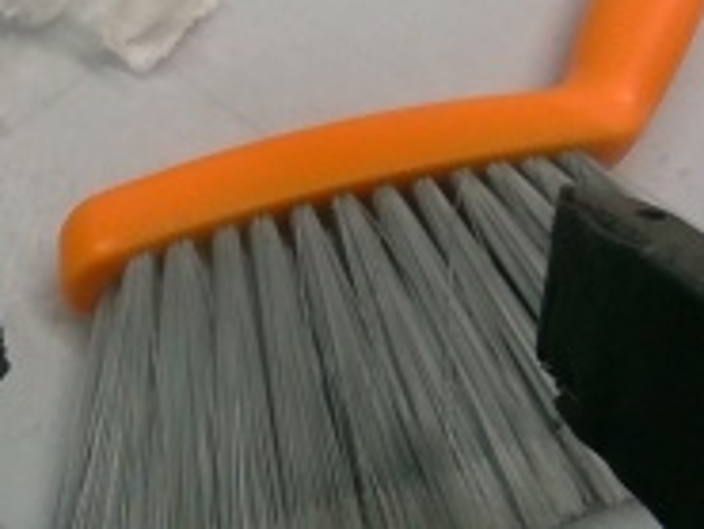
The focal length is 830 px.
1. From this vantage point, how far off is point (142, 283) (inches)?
5.5 inches
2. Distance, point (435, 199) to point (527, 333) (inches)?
1.1 inches
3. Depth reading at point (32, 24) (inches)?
7.0 inches
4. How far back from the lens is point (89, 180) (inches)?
6.4 inches
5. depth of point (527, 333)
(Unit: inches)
5.8 inches
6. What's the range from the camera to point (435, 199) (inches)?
6.2 inches
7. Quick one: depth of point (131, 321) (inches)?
5.5 inches
